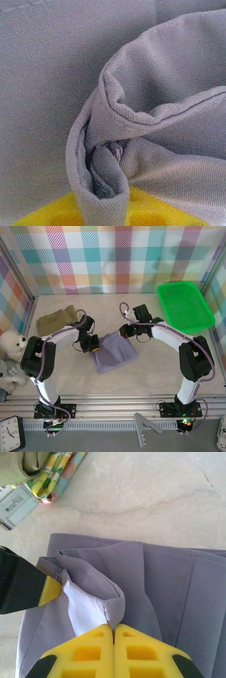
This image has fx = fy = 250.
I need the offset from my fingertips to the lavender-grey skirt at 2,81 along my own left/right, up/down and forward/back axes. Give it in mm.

Left: 36 millimeters, then up: 43 millimeters, then forward: 13 millimeters

